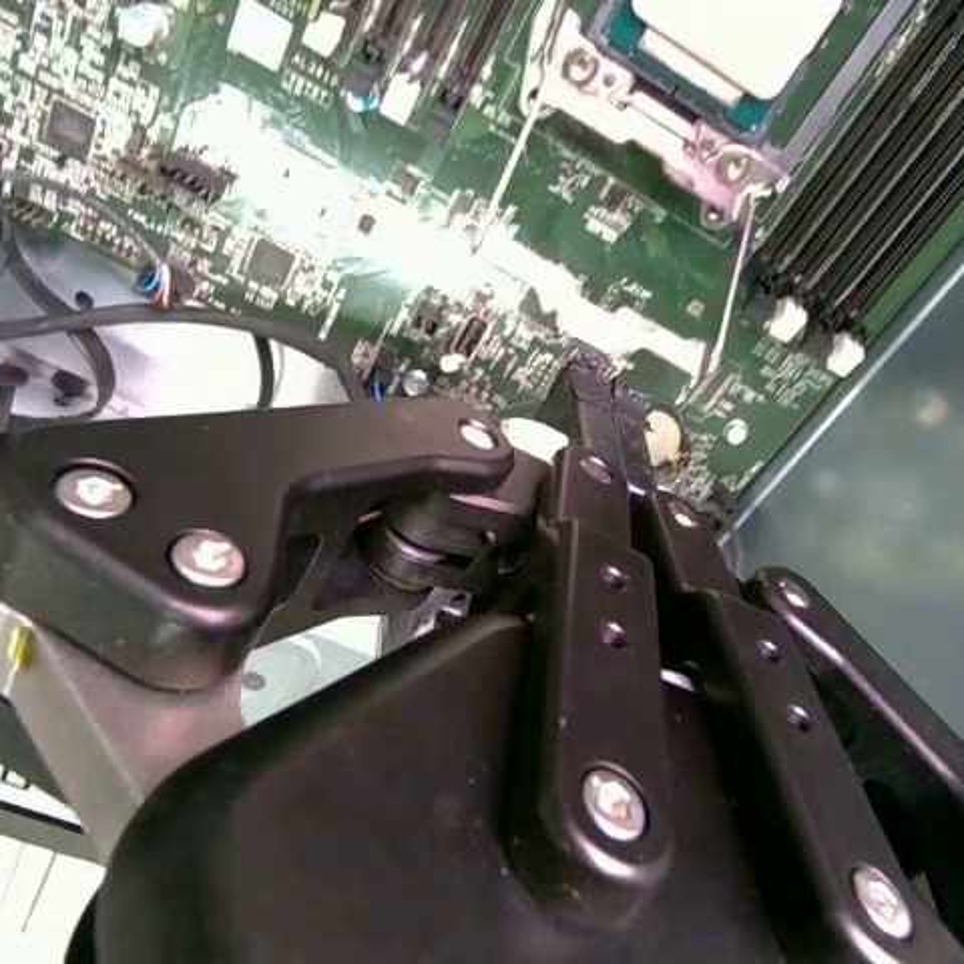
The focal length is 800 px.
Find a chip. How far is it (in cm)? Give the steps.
Position in the image: (69, 131)
Endpoints: (63, 155), (75, 109)
Size in pixels = √((75 − 63)² + (155 − 109)²) = 48 px
Physical size ≈ 1.2 cm
Distance from the camera = focal length × physical size ÷ size in pixels = 800 × 1.2 ÷ 48 = 20.0 cm
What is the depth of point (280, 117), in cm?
20.4
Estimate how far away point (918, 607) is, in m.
0.18
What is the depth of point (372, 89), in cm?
18.6
